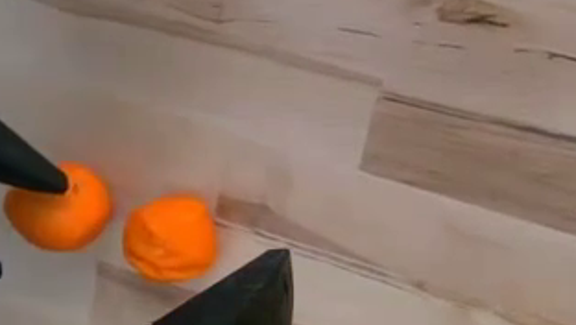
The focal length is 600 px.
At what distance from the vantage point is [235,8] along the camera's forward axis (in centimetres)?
27.8

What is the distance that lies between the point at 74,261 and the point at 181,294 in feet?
0.197

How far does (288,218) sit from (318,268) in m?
0.029

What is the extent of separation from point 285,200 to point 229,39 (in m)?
0.079

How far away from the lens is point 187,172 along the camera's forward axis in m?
0.306

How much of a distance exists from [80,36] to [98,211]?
0.274ft

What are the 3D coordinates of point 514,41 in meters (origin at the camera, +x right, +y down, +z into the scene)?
(0.097, -0.052, 0.245)

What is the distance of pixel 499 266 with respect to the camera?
0.888 feet

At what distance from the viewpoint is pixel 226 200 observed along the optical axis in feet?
0.994

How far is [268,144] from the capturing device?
290 millimetres

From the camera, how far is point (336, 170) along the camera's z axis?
0.926 feet

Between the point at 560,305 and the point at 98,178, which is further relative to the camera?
the point at 98,178

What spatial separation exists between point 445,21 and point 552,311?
0.477 ft

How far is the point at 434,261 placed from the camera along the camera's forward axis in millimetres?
279

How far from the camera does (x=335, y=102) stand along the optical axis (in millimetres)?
275

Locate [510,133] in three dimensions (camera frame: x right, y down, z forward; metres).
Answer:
(0.099, -0.013, 0.255)

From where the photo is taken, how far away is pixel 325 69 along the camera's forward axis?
0.272m

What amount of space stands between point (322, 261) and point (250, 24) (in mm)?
117

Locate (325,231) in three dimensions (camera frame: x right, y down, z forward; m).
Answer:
(0.019, 0.034, 0.292)

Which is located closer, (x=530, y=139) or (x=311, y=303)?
(x=530, y=139)
